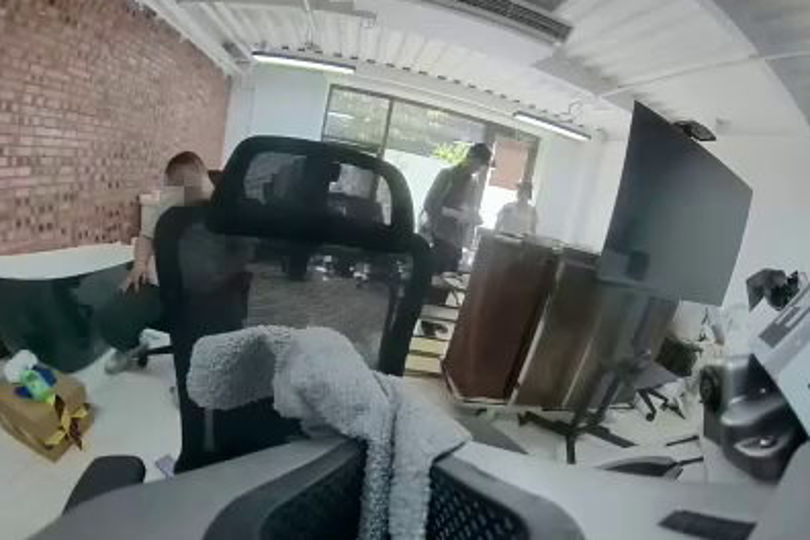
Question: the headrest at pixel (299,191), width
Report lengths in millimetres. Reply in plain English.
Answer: To fit around the headrest at pixel (299,191), the fingers should spread 157mm.

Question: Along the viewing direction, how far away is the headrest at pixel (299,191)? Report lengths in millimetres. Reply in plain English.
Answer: The photo places the headrest at pixel (299,191) at a depth of 450mm.

